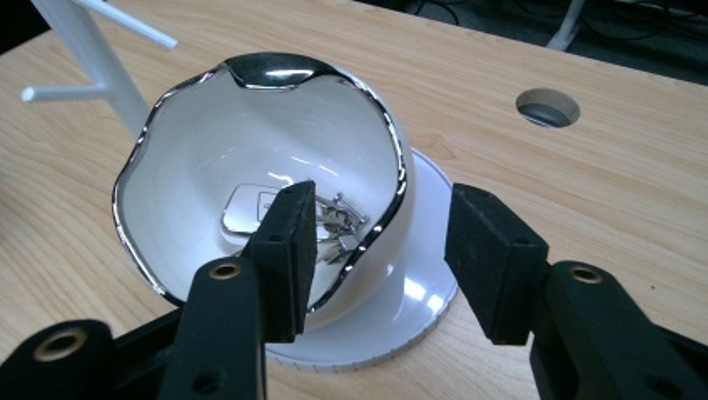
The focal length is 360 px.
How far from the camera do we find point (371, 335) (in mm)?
187

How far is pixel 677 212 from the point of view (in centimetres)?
23.4

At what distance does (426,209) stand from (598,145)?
151mm

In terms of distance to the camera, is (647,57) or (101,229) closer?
(101,229)

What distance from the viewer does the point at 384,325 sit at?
19.0 cm

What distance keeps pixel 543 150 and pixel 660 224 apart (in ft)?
0.281

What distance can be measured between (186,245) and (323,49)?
264 mm

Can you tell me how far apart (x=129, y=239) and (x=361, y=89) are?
0.118m

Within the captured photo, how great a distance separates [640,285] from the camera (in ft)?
0.682

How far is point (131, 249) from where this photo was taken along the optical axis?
152mm

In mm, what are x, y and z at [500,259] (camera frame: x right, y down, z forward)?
(31, 13, 77)

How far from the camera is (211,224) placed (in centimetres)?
20.3

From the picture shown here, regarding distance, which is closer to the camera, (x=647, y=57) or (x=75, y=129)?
(x=75, y=129)

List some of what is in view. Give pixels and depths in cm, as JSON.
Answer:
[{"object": "bowl", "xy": [209, 142], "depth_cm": 19.8}]

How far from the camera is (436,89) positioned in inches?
12.67

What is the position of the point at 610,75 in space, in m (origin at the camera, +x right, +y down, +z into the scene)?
(0.227, -0.110, 0.318)

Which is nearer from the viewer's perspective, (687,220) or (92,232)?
(687,220)

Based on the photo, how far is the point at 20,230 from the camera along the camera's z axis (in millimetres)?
261
